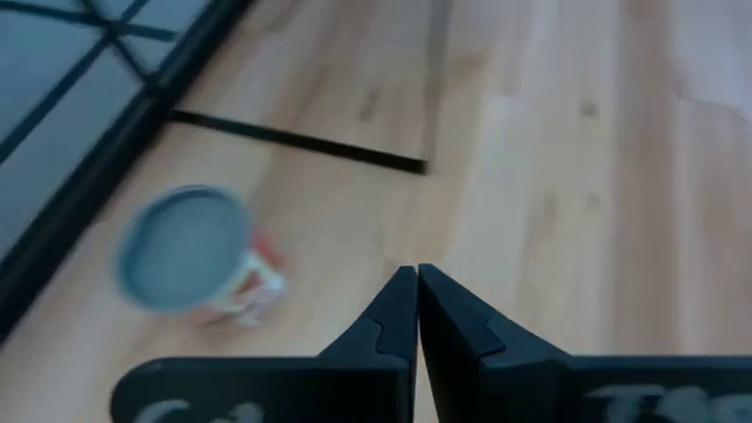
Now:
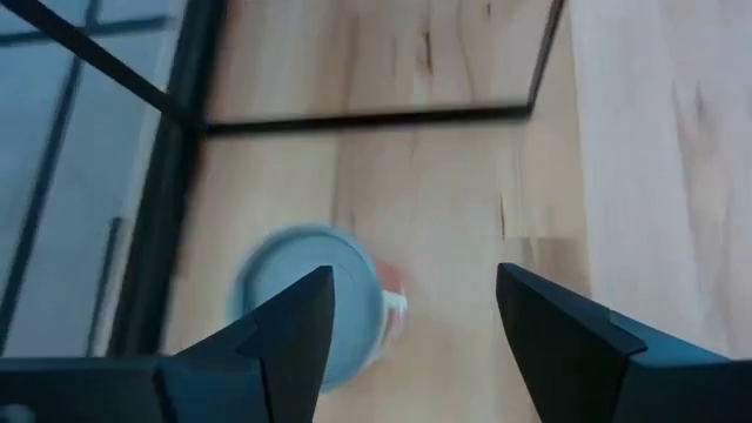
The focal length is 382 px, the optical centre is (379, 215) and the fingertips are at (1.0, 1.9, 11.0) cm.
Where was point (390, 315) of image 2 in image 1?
[252, 278]
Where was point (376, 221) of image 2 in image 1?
[281, 217]
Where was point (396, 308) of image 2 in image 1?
[264, 279]
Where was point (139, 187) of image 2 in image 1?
[94, 140]
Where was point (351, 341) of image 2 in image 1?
[202, 282]
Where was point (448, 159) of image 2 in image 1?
[355, 187]
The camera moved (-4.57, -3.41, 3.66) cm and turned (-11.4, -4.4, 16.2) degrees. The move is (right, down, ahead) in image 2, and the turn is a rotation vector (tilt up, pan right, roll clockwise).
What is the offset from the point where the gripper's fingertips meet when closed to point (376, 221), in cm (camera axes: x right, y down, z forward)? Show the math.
Match in image 1: (281, 217)
Lens distortion: small
Without the rotation = (281, 217) rotated by (11.4, 4.4, -16.2) degrees = (304, 165)
Parallax in x = 304 - 376 = -72 px
Pixels from centre = 304 - 379 = -75 px
Depth = (focal length * move right - pixels from centre * move ahead) / parallax = (382 * (-4.57) - (-75) * 3.66) / (-72) = (-1745.74 - (-274.5)) / (-72) = -1471.24 / (-72) = 20.4 cm
Right of the camera = (x - centre x) * depth / focal length = (376 - 379) * 20.4 / 382 = -0.2 cm
Down from the camera = (y - centre y) * depth / focal length = (221 - 215) * 20.4 / 382 = 0.3 cm
From the fingertips = (right, down, depth) - fingertips = (-0.2, 0.3, 20.4) - (1.0, 1.9, 11.0) = (-1.2, -1.6, 9.4) cm
Would the fingertips close on that exact spot? no
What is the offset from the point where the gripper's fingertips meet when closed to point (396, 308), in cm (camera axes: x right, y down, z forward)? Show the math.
Match in image 1: (264, 279)
Lens distortion: small
Without the rotation = (264, 279) rotated by (11.4, 4.4, -16.2) degrees = (308, 227)
Parallax in x = 308 - 396 = -88 px
Pixels from centre = 308 - 379 = -71 px
Depth = (focal length * move right - pixels from centre * move ahead) / parallax = (382 * (-4.57) - (-71) * 3.66) / (-88) = (-1745.74 - (-259.86)) / (-88) = -1485.88 / (-88) = 16.9 cm
Right of the camera = (x - centre x) * depth / focal length = (396 - 379) * 16.9 / 382 = 0.8 cm
Down from the camera = (y - centre y) * depth / focal length = (308 - 215) * 16.9 / 382 = 4.1 cm
From the fingertips = (right, down, depth) - fingertips = (0.8, 4.1, 16.9) - (1.0, 1.9, 11.0) = (-0.2, 2.2, 5.9) cm
Would the fingertips close on that exact spot? no
